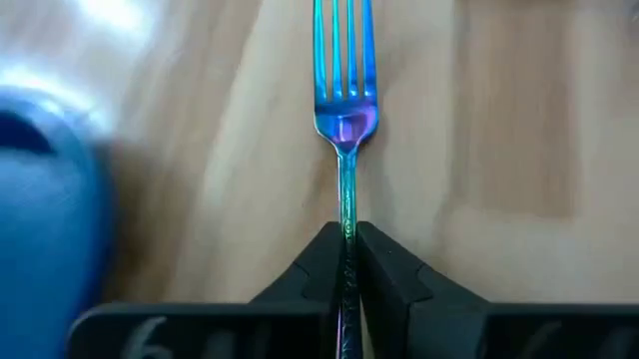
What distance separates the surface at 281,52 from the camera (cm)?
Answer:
13.6 cm
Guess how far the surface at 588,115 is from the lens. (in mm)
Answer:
108 mm
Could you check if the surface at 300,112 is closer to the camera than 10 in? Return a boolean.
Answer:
true
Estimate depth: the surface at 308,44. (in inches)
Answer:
5.3 in
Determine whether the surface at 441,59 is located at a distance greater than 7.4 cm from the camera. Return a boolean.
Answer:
true
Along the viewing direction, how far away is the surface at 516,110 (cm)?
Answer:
11.2 cm
